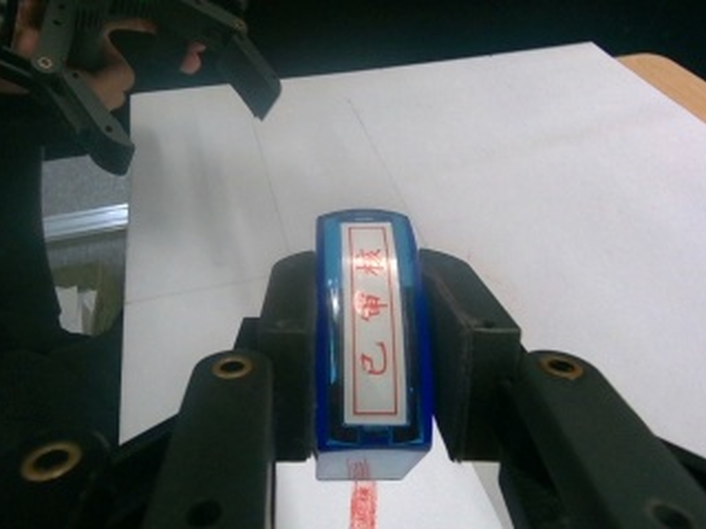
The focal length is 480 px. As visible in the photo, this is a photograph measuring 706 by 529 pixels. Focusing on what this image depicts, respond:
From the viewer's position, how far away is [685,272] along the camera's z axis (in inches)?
12.82

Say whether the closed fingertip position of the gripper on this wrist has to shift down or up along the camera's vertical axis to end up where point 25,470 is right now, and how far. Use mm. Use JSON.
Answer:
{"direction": "down", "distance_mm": 18}

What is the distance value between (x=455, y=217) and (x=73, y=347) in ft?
1.022

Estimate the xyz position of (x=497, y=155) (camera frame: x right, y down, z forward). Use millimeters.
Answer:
(118, -90, 402)

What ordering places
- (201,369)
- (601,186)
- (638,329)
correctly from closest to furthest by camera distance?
(201,369) < (638,329) < (601,186)

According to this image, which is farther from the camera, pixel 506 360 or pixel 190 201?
pixel 190 201

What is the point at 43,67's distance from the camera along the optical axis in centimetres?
19.4

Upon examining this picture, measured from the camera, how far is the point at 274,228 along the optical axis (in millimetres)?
338

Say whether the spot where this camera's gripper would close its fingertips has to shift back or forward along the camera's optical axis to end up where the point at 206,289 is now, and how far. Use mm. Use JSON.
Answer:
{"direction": "forward", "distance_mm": 186}

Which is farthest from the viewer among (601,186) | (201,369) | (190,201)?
(601,186)

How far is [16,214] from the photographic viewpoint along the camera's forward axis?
37.6cm

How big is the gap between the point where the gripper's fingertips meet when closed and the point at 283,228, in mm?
233

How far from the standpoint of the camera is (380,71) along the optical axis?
0.487m

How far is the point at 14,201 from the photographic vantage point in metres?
0.368

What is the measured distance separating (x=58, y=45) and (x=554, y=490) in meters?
0.242

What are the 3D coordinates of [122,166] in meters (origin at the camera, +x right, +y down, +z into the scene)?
(-0.103, -0.044, 0.208)

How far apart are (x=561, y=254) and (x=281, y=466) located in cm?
22.8

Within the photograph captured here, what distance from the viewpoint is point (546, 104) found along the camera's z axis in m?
0.456

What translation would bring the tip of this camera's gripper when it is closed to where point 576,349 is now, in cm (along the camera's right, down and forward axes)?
(12.6, 4.2, 16.9)

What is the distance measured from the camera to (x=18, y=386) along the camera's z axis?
28.8cm

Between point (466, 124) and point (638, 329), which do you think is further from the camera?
point (466, 124)

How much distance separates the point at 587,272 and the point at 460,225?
0.087 metres

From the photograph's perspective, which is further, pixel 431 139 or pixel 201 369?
pixel 431 139

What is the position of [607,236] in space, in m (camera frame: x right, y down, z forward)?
(0.177, -0.019, 0.344)

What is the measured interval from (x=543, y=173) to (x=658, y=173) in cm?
9.2

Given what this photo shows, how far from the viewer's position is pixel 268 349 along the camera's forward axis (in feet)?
0.247

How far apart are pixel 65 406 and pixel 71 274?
97.2 cm
